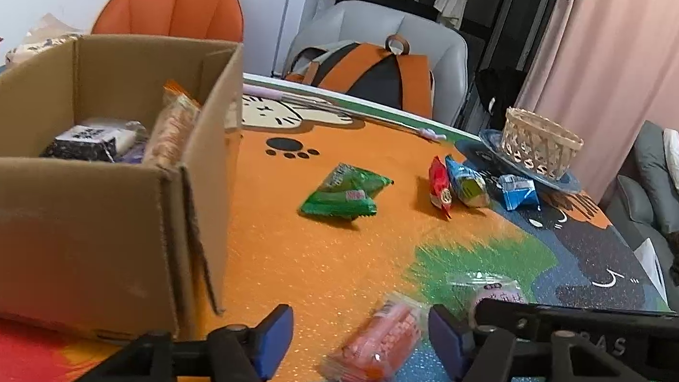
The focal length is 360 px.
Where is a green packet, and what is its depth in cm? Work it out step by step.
Location: (344, 199)
Edge pixels: (343, 219), (349, 165)
Apparent span = √((349 - 343)² + (219 - 165)²) = 54 px
Real span ≈ 4.1 cm
Depth = focal length × real span / apparent span = 360 × 4.1 / 54 = 27.3 cm
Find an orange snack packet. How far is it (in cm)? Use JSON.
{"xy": [383, 349], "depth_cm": 16.9}
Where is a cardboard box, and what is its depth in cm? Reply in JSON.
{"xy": [101, 214], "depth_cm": 8.9}
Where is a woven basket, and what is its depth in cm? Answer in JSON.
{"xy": [541, 144], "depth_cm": 39.2}
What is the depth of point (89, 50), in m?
0.200
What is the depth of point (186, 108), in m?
0.192
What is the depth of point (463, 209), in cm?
33.4
